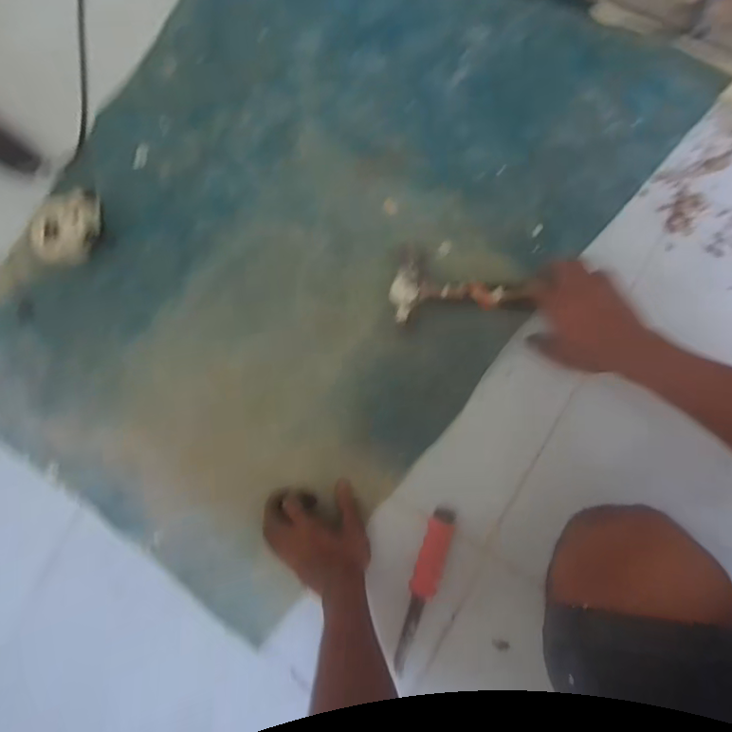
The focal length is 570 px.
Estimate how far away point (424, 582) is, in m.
0.676
